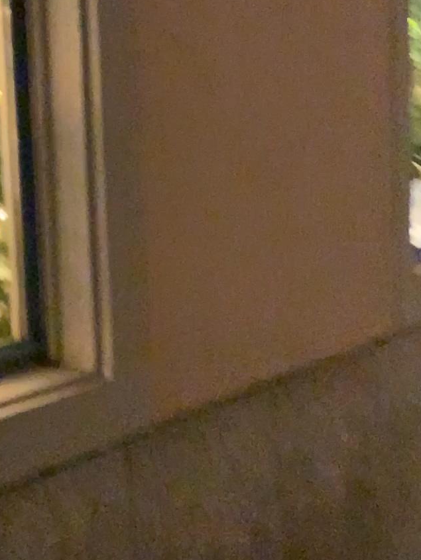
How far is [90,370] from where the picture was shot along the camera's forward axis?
217 centimetres

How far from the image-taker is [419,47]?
4122mm

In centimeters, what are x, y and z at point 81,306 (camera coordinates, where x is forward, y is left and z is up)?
(218, 27, -5)

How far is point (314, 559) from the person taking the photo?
2909 mm

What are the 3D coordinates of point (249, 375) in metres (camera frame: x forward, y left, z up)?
(2.67, -0.10, -0.24)

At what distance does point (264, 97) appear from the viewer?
2.70m

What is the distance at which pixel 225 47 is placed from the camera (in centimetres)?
253

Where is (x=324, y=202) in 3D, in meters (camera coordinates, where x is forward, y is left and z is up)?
(2.98, -0.32, 0.22)

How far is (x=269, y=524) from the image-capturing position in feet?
8.91

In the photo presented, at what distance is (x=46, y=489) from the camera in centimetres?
202

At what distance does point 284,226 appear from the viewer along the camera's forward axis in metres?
2.80

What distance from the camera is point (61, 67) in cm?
213
